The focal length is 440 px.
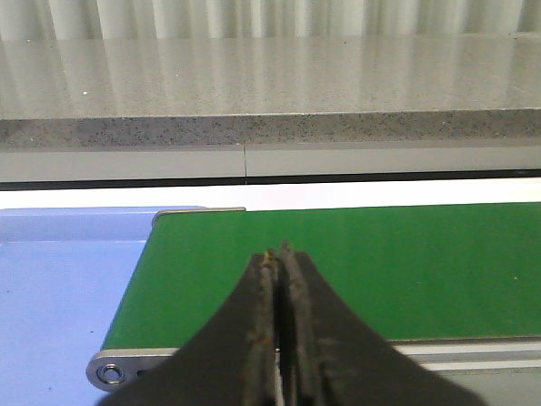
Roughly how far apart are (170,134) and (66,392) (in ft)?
1.051

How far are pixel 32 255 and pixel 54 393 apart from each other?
0.594ft

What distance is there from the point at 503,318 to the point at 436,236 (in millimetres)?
86

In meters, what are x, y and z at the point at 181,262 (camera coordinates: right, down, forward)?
(-0.063, 0.042, 0.320)

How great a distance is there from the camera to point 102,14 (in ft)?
3.276

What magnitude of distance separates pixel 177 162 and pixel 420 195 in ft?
1.003

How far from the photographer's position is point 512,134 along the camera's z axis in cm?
55.4

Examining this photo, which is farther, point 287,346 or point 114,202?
point 114,202

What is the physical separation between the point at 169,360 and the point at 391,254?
0.271 metres

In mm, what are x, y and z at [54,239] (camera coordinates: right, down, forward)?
(-222, 37, 466)

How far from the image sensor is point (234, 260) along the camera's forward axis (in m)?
0.319

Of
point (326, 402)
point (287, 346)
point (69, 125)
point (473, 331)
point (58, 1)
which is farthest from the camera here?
point (58, 1)

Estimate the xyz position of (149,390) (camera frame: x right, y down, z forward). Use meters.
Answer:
(-0.016, 0.025, 0.062)

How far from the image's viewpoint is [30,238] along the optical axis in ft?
1.529

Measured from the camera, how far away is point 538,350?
0.826ft

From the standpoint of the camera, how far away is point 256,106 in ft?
1.850

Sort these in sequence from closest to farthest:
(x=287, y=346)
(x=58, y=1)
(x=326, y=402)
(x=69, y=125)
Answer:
1. (x=326, y=402)
2. (x=287, y=346)
3. (x=69, y=125)
4. (x=58, y=1)

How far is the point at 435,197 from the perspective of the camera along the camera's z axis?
53.3cm

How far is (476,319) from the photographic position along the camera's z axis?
0.863ft

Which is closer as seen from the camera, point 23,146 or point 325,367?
point 325,367

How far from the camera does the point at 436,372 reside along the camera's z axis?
0.250 meters

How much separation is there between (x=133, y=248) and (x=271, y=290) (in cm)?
37.6

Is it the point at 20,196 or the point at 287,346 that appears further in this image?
the point at 20,196
